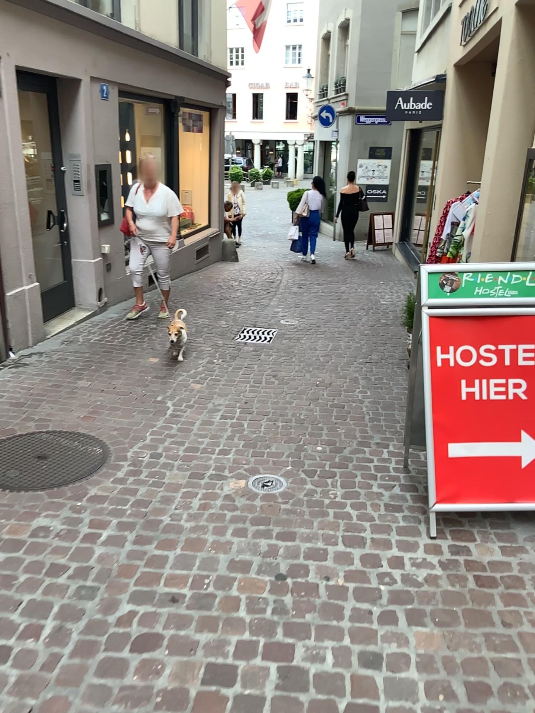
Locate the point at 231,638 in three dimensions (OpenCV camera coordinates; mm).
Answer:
(-119, 983, 2014)

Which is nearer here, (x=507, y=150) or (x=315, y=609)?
(x=315, y=609)

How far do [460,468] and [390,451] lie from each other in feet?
2.72

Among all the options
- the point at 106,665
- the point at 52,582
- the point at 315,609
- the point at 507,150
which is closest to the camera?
the point at 106,665

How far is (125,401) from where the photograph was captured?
4.12 metres

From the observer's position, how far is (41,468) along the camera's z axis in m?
3.17

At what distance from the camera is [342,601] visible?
2189 millimetres

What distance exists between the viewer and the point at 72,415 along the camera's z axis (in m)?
3.86

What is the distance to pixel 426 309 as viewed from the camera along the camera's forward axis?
2660 millimetres

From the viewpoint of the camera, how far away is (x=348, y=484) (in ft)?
10.1

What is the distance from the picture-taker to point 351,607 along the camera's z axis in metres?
2.16

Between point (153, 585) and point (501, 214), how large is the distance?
3.65m

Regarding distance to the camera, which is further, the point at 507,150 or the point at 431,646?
the point at 507,150

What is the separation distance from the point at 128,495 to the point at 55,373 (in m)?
1.95

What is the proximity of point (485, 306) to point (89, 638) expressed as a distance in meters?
2.06

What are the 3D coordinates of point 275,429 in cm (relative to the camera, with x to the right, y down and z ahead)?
(6, 51, 378)

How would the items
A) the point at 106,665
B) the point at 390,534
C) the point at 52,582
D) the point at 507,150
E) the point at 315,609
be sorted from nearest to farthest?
1. the point at 106,665
2. the point at 315,609
3. the point at 52,582
4. the point at 390,534
5. the point at 507,150

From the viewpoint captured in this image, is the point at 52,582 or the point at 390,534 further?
the point at 390,534

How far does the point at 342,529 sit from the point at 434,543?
398 millimetres

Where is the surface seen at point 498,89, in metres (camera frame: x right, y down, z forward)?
(1.68, -1.88, 4.30)

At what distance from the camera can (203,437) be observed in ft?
11.9

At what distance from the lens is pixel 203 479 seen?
10.2ft

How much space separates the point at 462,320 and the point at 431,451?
1.97 ft
